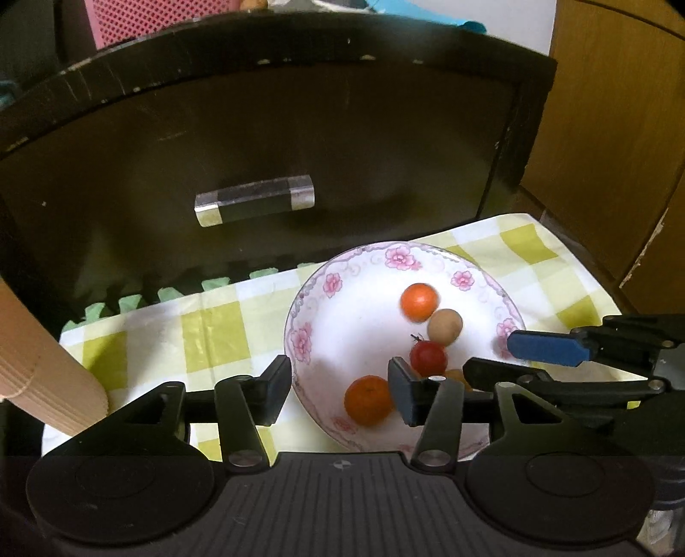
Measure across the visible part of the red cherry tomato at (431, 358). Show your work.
Physical size ≈ 2.7 cm
Opposite edges: (409, 358), (447, 358)
Size in the image = 447 − 409 = 38 px
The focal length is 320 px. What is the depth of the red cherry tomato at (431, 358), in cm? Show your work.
Depth = focal length × physical size / size in the image = 320 × 2.7 / 38 = 22.7 cm
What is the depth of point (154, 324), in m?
0.249
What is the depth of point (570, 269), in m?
0.288
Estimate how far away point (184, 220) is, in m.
0.231
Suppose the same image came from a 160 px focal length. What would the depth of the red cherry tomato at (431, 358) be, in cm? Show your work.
Depth = focal length × physical size / size in the image = 160 × 2.7 / 38 = 11.4 cm
